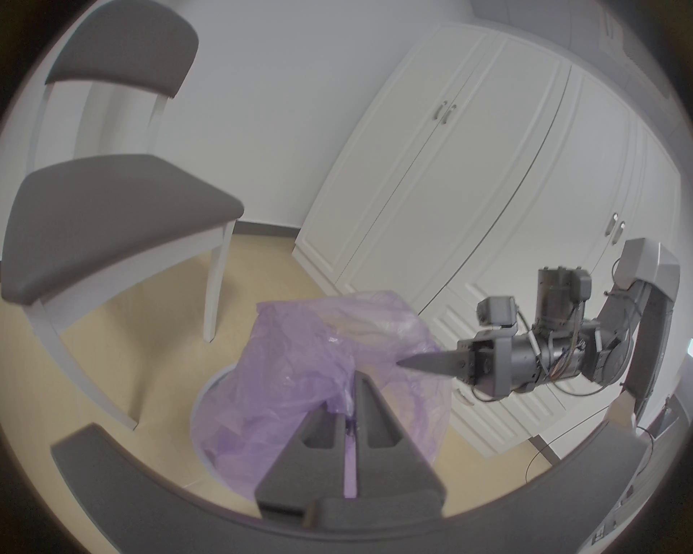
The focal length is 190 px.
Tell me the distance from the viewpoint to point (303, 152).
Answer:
I'd say 0.940 m.
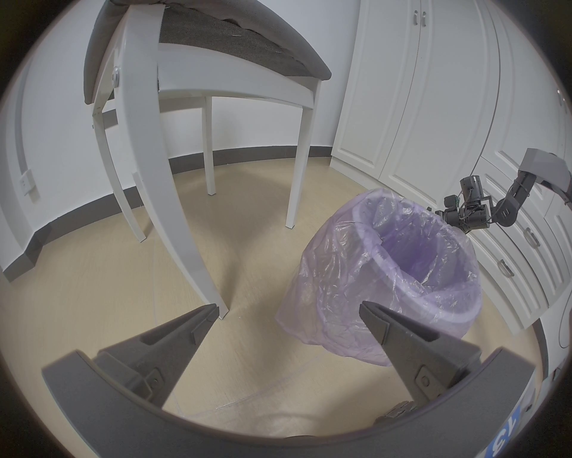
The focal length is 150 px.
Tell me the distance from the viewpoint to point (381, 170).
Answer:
I'd say 0.731 m.
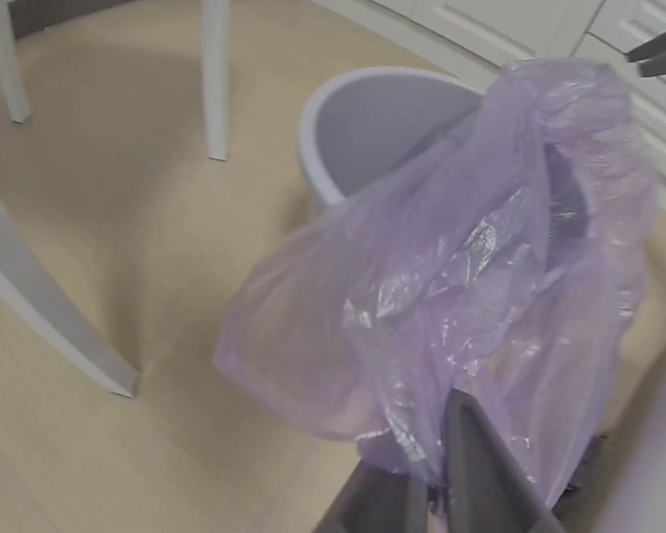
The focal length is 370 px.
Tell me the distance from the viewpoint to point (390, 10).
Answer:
I'd say 0.806 m.
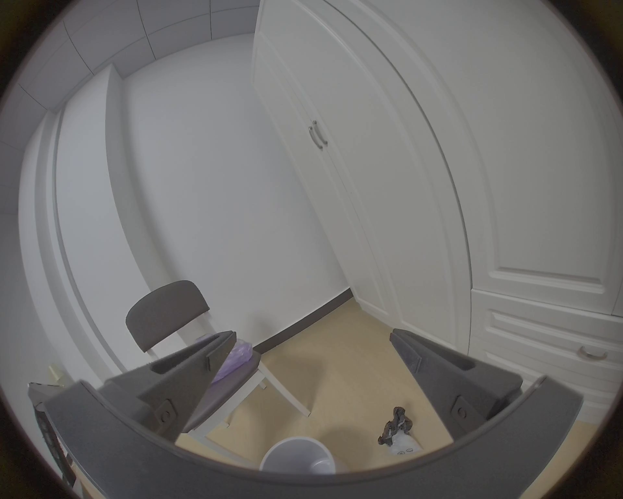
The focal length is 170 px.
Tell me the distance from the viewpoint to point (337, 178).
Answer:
I'd say 0.649 m.
